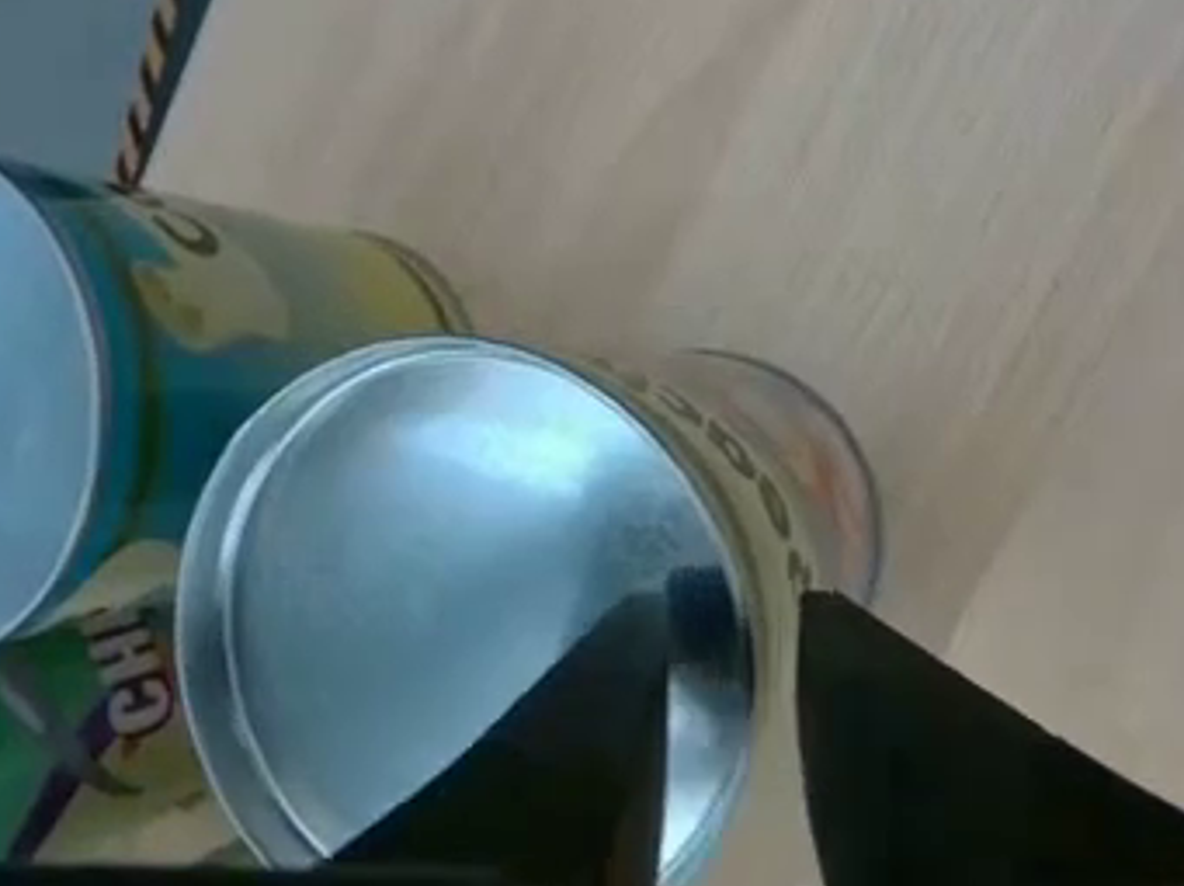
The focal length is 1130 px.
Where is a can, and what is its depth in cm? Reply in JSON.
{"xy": [12, 335], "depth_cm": 13.8}
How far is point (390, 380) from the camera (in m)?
0.111
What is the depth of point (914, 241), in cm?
19.2
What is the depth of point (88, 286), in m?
0.125
